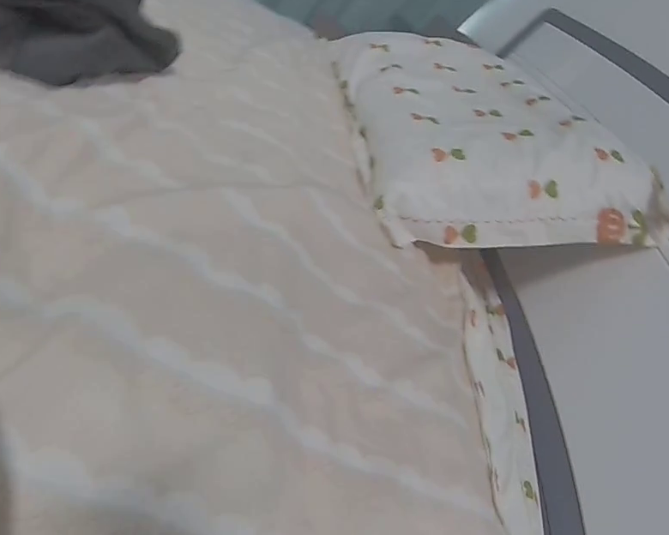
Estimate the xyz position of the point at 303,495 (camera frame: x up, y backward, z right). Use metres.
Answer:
(-0.120, -0.221, -0.011)

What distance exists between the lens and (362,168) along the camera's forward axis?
0.623m

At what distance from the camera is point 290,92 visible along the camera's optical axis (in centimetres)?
61.7

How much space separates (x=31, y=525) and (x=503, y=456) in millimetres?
441

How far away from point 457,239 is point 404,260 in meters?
0.108

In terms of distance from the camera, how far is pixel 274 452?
0.223 m

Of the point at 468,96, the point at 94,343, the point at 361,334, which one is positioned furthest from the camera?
the point at 468,96

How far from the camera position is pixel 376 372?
349 mm

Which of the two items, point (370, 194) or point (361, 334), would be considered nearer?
point (361, 334)

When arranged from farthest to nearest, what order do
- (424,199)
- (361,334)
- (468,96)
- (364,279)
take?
(468,96), (424,199), (364,279), (361,334)

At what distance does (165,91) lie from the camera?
0.401 meters

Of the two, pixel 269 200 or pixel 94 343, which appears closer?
pixel 94 343

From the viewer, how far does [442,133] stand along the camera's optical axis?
25.49 inches

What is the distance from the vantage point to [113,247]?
0.754ft

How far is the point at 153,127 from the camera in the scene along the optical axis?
0.345 m

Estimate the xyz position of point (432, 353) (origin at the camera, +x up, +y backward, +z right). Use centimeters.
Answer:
(-7.7, -43.7, 9.5)

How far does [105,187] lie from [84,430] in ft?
0.540

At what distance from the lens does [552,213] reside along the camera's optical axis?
59.6 cm

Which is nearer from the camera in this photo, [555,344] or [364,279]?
[364,279]

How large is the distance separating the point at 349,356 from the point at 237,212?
0.436ft

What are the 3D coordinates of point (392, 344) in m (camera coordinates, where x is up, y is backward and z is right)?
(-0.063, -0.390, 0.050)

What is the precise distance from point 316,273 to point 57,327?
21.9 centimetres
